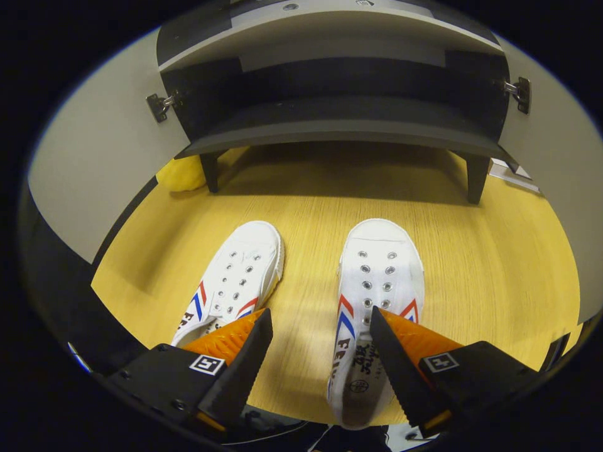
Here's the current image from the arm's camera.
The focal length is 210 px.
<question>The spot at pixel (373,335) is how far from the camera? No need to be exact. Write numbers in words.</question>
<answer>One hundred nineteen millimetres</answer>
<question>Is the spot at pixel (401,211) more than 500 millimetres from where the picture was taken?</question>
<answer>No</answer>
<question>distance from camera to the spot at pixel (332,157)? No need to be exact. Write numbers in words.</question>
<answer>Three hundred forty-five millimetres</answer>
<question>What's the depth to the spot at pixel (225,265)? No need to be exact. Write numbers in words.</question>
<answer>One hundred ninety millimetres</answer>
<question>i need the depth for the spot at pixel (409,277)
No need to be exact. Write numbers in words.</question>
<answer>One hundred fifty-two millimetres</answer>
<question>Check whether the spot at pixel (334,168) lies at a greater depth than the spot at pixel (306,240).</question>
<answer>Yes</answer>
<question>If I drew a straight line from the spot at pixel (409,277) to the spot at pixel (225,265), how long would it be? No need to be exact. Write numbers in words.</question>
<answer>One hundred seventy-five millimetres</answer>
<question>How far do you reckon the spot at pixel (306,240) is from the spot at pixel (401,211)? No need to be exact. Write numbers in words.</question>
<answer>One hundred thirty-two millimetres</answer>
